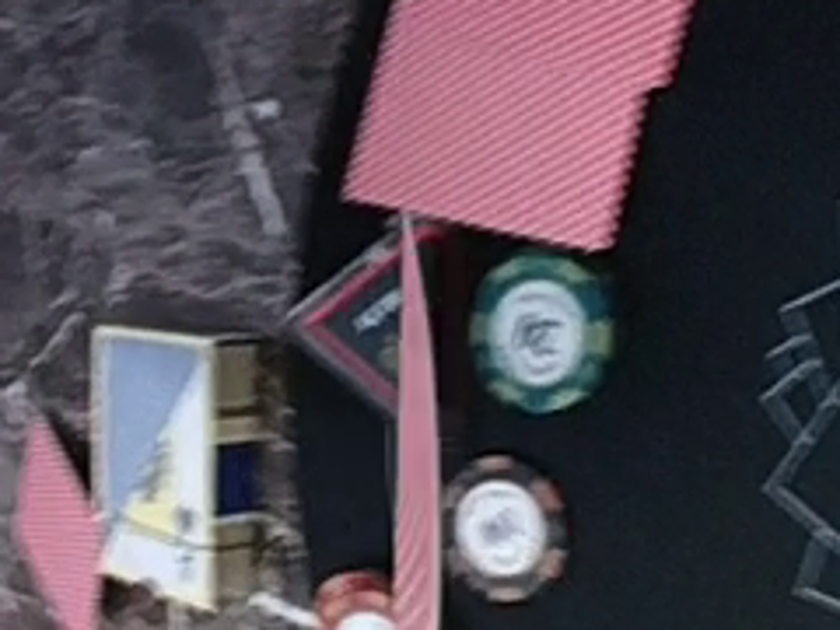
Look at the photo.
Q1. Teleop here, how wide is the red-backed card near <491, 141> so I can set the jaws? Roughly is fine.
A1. approximately 5 cm

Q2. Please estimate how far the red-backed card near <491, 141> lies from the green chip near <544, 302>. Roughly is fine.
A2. approximately 5 cm

